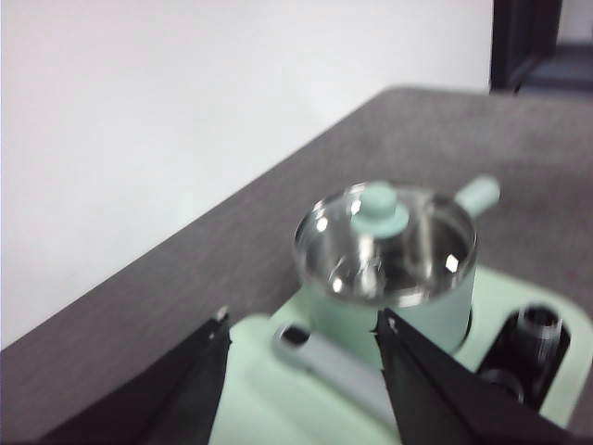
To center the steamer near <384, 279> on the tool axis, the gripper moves 0.082 m right and 0.133 m down.
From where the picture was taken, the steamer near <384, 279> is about 0.428 m away.
